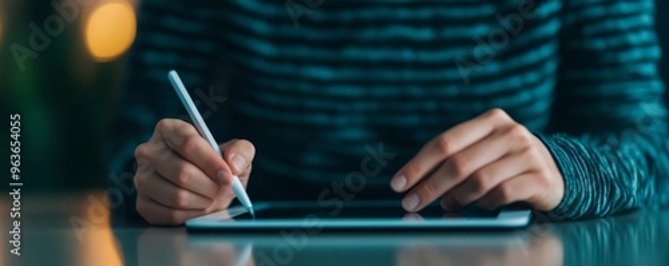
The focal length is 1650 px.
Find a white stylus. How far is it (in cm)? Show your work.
Position in the image: (206, 135)
Opposite edges: (170, 71), (254, 215)
Apparent size = √((254 - 170)² + (215 - 71)²) = 167 px
Physical size ≈ 12.3 cm
Distance = focal length × physical size / apparent size = 1650 × 12.3 / 167 = 121.5 cm
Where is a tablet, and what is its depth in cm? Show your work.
Position in the image: (355, 217)
Opposite edges: (186, 222), (529, 217)
Apparent size = √((529 - 186)² + (222 - 217)²) = 343 px
Physical size ≈ 24.8 cm
Distance = focal length × physical size / apparent size = 1650 × 24.8 / 343 = 119.3 cm
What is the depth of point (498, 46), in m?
1.629
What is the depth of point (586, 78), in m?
1.598
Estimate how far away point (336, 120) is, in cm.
163.6
